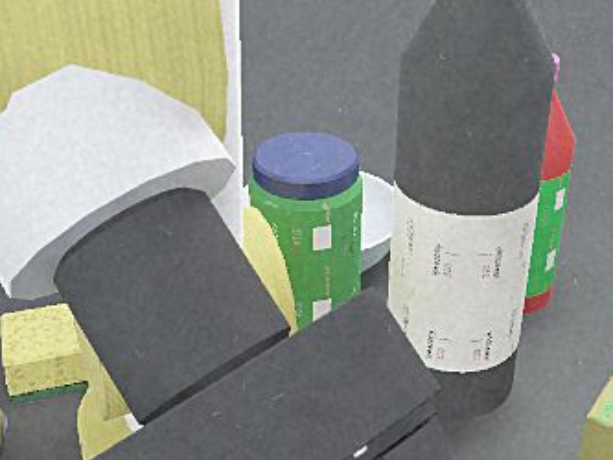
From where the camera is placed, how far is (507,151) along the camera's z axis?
52.5cm

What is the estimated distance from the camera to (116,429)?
0.57m

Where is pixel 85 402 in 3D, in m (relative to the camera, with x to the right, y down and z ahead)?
(-0.134, 0.104, 0.594)

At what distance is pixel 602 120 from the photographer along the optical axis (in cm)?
100.1

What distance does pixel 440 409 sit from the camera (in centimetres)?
62.5

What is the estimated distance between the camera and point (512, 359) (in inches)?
24.68

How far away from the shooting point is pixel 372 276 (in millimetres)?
764

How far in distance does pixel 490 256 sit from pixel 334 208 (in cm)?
10.1

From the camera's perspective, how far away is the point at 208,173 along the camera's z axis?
0.939 feet

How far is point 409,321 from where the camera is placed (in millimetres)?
603

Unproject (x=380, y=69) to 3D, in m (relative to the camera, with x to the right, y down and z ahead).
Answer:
(0.086, -0.188, 1.118)

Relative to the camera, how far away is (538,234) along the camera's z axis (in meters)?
0.69

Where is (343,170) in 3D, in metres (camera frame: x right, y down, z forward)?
(0.023, -0.037, 0.594)
